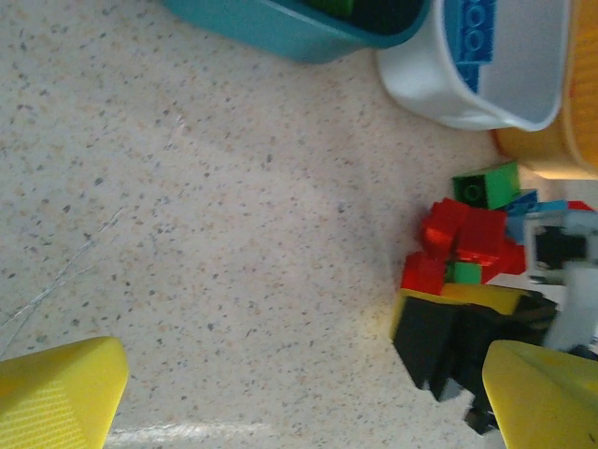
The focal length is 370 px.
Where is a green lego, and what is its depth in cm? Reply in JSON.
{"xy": [491, 187], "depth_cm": 30.1}
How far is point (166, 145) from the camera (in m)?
0.191
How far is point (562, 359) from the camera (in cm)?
7.7
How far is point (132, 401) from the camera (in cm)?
18.4
